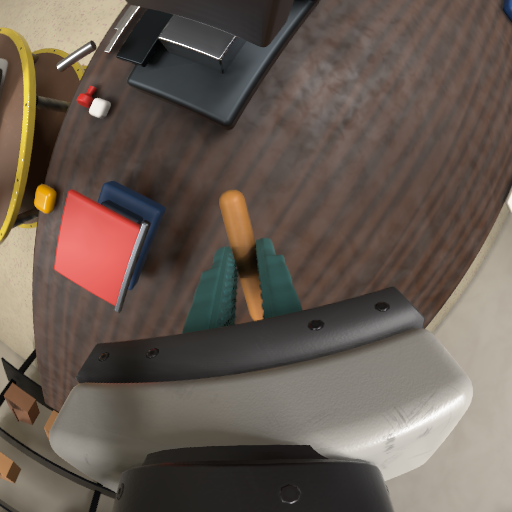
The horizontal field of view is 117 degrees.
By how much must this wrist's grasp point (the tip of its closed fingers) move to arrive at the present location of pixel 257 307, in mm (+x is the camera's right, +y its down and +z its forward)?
(8, 39, 7)

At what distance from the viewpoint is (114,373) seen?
0.062 meters

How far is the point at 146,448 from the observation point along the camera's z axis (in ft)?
0.125

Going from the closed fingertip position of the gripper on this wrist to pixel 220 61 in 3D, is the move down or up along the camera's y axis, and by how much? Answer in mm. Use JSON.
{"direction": "up", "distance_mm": 226}

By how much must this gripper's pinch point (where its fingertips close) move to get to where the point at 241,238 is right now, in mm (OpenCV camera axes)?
(-3, -13, -15)

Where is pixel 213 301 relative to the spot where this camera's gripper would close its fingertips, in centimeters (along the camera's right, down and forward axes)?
(-1.2, 2.0, -7.3)

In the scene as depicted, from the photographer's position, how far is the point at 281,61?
313 millimetres

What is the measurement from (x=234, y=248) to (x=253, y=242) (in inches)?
0.55

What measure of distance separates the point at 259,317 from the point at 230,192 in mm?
100

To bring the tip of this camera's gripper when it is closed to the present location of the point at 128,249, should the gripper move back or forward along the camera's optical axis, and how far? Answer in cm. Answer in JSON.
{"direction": "forward", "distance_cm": 11.5}

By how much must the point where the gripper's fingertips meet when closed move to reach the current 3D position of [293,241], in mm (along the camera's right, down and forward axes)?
(72, -26, 246)

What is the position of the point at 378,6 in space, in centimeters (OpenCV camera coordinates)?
(23.0, -46.8, 25.7)

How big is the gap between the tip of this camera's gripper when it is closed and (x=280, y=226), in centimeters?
24.5

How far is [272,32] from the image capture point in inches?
6.23

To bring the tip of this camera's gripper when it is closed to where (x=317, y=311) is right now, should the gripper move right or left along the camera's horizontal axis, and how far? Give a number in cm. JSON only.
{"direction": "right", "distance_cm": 2.6}

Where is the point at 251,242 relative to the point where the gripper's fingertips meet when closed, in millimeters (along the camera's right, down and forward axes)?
(4, -11, -10)

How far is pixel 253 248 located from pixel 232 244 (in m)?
0.015

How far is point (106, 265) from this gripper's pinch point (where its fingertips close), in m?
0.237

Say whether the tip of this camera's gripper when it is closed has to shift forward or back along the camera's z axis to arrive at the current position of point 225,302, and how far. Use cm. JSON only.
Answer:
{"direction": "back", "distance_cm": 6.3}

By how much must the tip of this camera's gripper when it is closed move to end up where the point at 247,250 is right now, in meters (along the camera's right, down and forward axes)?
(0.001, -0.005, -0.011)
